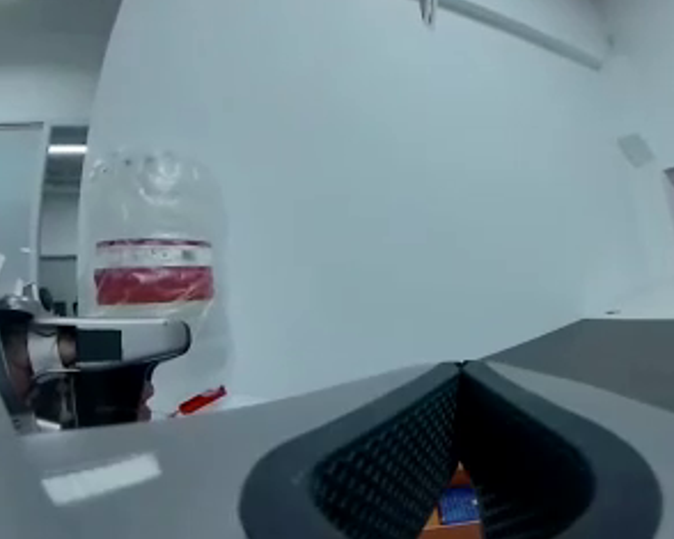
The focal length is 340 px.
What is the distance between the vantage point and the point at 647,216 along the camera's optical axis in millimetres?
1259

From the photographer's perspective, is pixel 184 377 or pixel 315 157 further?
pixel 315 157

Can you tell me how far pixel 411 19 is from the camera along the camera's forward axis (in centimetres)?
100.6

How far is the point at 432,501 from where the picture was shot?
102 millimetres

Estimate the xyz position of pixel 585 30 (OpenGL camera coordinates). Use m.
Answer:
(1.228, 1.255, -1.211)

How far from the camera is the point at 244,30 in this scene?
87.0 centimetres

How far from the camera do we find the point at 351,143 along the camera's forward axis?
94.3cm

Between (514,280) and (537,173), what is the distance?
440mm

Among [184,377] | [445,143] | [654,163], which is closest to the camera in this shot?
[184,377]

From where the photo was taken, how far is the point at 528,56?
1144mm

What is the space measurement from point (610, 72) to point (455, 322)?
163.4cm

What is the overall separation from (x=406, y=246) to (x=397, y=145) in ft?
0.992

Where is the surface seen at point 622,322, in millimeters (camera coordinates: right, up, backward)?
(932, -227, -916)

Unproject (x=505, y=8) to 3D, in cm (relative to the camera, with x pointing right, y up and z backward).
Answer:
(63.2, 109.6, -106.8)

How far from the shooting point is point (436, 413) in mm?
97

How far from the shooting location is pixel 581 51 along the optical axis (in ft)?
3.897

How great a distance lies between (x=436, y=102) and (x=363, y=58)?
0.278 metres

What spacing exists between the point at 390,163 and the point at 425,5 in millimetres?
651

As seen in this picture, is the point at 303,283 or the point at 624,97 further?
the point at 624,97

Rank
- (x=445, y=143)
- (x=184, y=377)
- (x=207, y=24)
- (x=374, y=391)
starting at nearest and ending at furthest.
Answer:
1. (x=374, y=391)
2. (x=184, y=377)
3. (x=207, y=24)
4. (x=445, y=143)

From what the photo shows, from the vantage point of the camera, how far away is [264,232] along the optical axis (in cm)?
88.5

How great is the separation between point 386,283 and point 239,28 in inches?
32.22

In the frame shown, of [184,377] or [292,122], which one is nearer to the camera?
[184,377]
